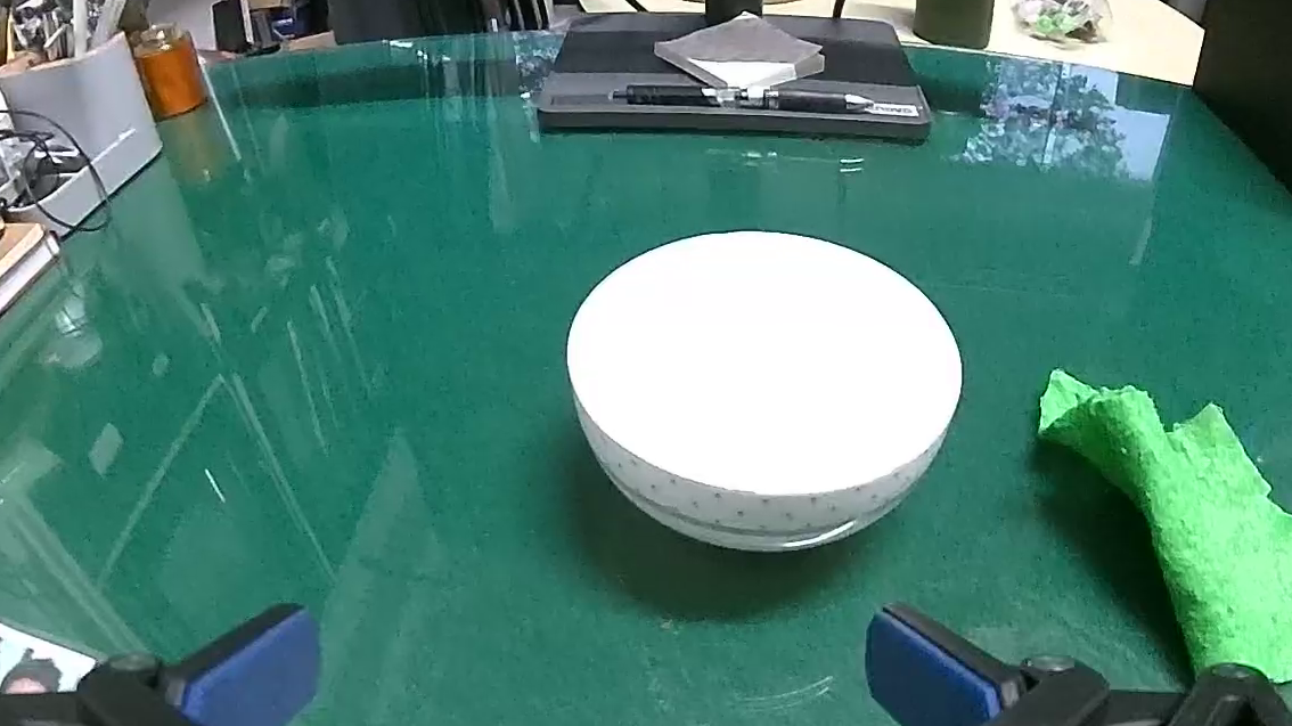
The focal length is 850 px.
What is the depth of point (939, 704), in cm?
10.9
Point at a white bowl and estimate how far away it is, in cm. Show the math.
Location: (763, 385)
Opposite edges: (567, 378), (957, 405)
Size in the image = sqrt((957 - 567)^2 + (405 - 378)^2) = 391 px
True size ≈ 10.1 cm
Distance from the camera = focal length * true size / size in the image = 850 * 10.1 / 391 = 22.0 cm
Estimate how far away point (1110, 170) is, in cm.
39.9
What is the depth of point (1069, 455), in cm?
25.8
